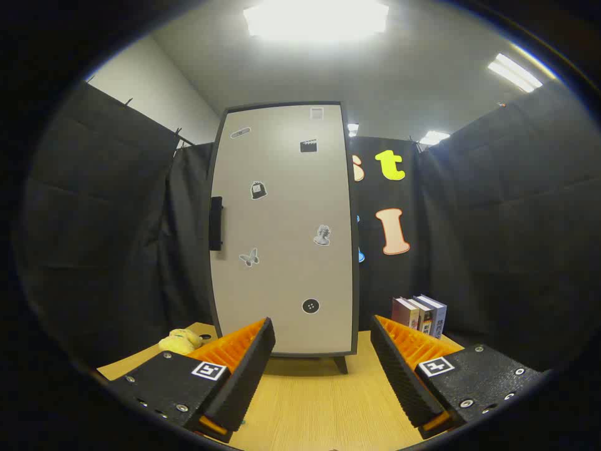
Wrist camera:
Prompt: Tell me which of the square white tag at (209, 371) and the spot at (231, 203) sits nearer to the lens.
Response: The square white tag at (209, 371), by the look of it.

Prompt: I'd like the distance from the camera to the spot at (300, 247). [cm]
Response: Around 45.5 cm.

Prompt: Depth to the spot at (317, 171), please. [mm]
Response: Approximately 466 mm.

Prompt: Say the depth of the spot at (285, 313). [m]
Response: That's 0.446 m.

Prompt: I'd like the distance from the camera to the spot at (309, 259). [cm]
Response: Somewhere near 45.1 cm.

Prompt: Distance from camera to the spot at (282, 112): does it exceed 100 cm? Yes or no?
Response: no

